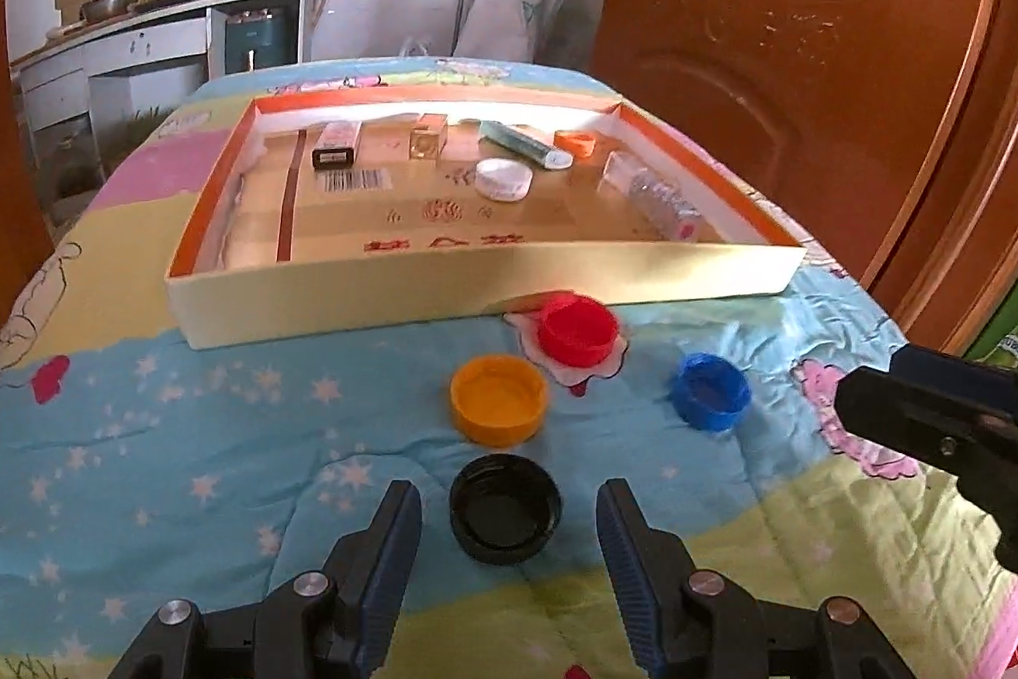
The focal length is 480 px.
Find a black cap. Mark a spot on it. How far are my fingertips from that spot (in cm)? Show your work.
Where the fingertips would meet: at (511, 493), depth ≈ 13.1 cm
Black cap: at (506, 506), depth ≈ 12.7 cm
Forward = object depth − fingertip depth = 12.7 − 13.1 = -0.4 cm
Right of the fingertips ≈ -0.1 cm
Down from the fingertips ≈ 0.3 cm
Total distance = √(forward² + right² + down²) = √((-0.4)² + (-0.1)² + 0.3²) = 0.5 cm
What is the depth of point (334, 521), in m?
0.12
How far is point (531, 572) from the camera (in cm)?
12.2
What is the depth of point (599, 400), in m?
0.17
